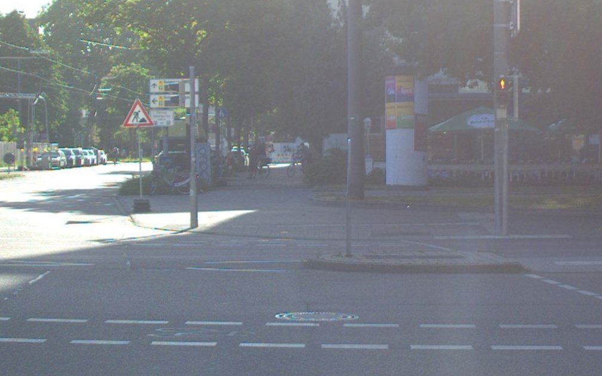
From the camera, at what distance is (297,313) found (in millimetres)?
19479

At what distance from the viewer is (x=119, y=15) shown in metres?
79.0

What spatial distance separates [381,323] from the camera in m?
18.6

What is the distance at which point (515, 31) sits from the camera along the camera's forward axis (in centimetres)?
4051

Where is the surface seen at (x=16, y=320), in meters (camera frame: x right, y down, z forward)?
(-2.52, 1.17, 18.16)

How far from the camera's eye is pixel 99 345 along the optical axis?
53.3 feet

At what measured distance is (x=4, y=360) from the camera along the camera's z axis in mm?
15116

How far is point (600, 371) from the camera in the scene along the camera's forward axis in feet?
48.7

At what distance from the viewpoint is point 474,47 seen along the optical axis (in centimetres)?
4642

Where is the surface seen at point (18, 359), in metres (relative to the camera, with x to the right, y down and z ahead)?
(-2.11, 1.27, 15.28)

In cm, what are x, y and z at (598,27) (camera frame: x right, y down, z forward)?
(651, -349, 4465)

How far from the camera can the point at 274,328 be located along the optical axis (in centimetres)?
1799
